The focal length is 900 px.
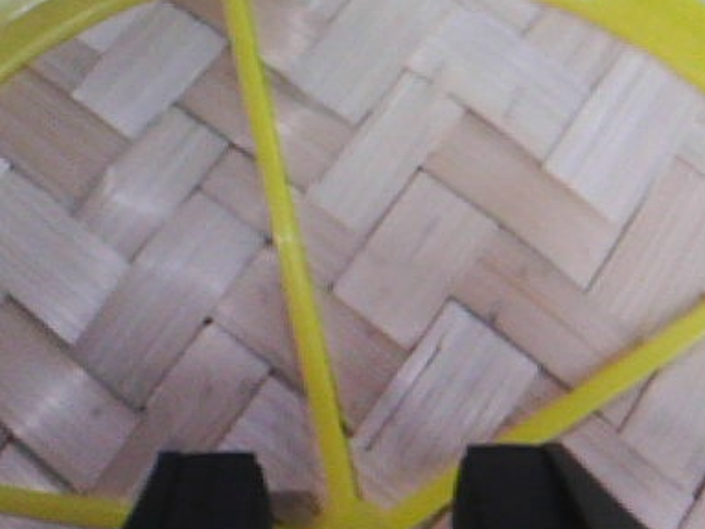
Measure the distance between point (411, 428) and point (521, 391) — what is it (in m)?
0.018

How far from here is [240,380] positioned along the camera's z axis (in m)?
0.139

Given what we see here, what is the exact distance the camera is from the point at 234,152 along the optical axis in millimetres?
147

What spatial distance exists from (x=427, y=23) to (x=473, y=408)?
0.065 meters

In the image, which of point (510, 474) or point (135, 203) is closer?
point (510, 474)

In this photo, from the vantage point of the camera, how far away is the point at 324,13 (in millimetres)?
154

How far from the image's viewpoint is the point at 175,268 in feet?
0.470

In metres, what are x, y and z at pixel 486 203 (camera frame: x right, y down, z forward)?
(0.022, -0.010, 0.146)

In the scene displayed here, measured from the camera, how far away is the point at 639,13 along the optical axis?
15.9 cm

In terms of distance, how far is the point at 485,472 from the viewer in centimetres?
10.7

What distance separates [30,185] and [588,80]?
0.095m

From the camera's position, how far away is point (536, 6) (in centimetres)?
15.7

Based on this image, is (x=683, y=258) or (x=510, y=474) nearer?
(x=510, y=474)

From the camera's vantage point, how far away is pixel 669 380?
145 millimetres

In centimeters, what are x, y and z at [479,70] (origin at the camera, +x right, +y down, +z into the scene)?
(2.1, -3.2, 15.2)

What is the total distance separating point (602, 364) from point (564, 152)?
0.035 meters

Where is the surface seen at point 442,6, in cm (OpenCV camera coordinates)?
(1.5, -4.4, 15.5)

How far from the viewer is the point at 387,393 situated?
0.451ft

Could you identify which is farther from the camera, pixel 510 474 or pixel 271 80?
pixel 271 80

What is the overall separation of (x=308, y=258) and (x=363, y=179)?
16 mm

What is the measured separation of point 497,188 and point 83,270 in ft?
0.223
